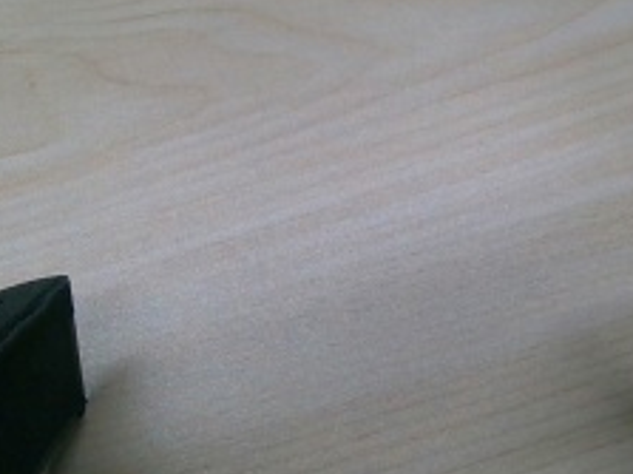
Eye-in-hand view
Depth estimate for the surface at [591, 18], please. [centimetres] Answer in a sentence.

Measured from the camera, the surface at [591, 18] is 14.3 centimetres away.

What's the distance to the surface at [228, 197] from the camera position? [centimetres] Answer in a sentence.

From the viewpoint of this photo, the surface at [228, 197] is 12.1 centimetres away.

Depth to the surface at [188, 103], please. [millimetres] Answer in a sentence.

The distance between the lens and the surface at [188, 103] is 132 millimetres.

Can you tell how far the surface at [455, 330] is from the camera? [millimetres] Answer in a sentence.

Measured from the camera, the surface at [455, 330] is 107 millimetres away.

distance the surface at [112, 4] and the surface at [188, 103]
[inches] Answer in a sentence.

A string stretched from the surface at [112, 4] to the surface at [188, 103] would measure 1.4 inches.

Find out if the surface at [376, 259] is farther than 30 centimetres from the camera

no

